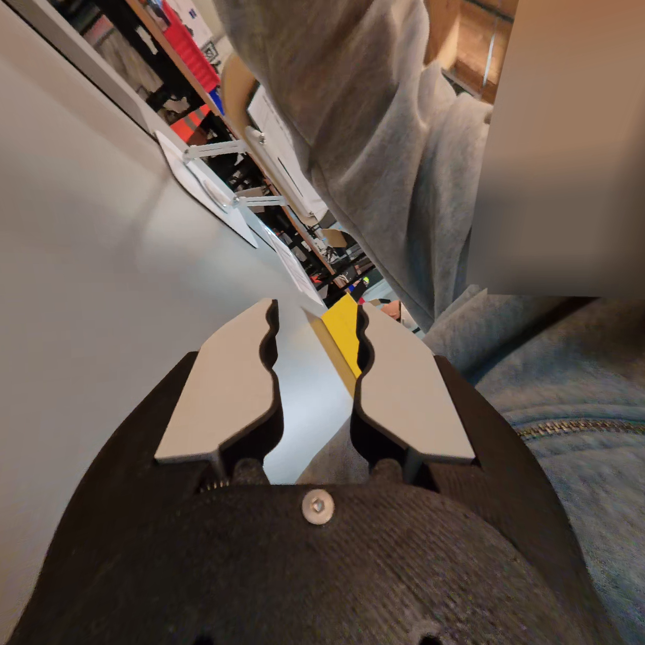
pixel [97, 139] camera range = 11in
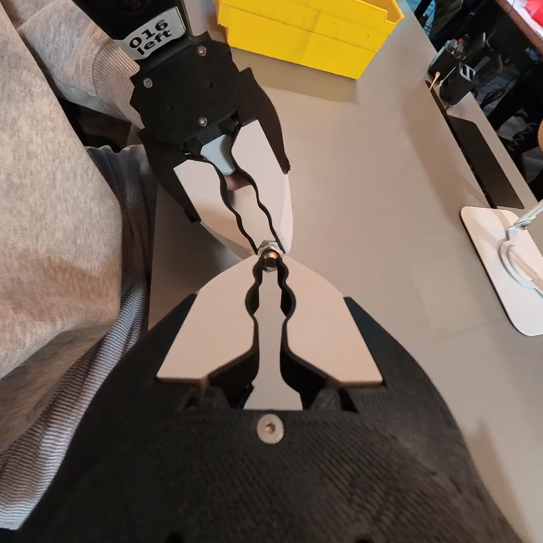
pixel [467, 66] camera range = 21in
